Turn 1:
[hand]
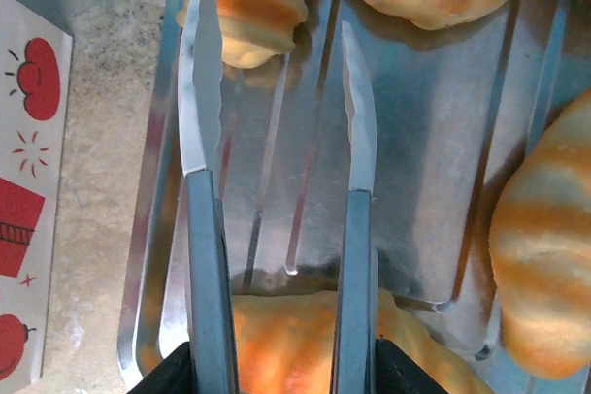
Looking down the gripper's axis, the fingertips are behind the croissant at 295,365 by 4.3 cm.
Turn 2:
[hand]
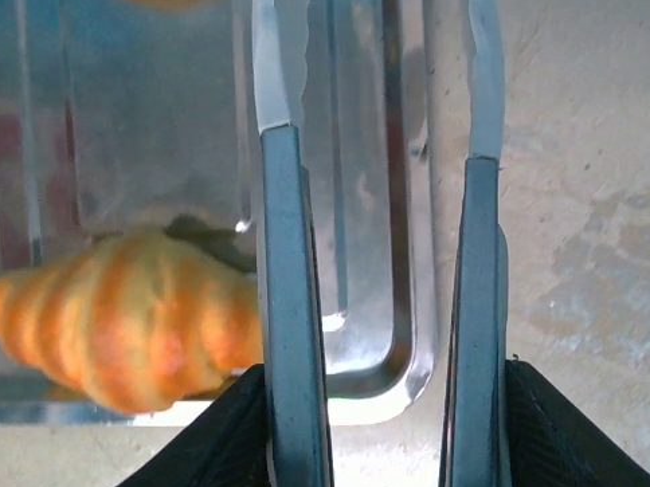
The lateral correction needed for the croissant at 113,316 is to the left.
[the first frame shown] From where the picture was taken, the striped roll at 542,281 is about 15.6 cm away.
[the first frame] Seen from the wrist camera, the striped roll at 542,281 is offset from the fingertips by 10.6 cm right.
